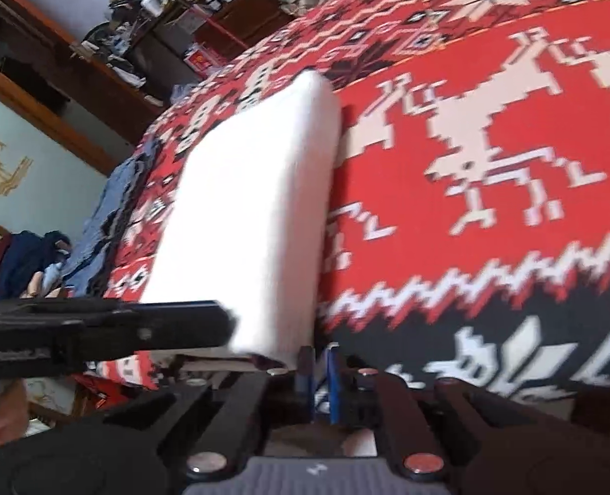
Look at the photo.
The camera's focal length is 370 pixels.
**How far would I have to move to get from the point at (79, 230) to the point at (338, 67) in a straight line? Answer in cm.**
About 179.5 cm

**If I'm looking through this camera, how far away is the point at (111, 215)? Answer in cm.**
About 47.2 cm

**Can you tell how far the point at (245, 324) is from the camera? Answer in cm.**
About 16.1 cm

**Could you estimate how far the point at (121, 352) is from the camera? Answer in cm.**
About 12.8 cm

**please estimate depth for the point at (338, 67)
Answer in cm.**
About 33.5 cm

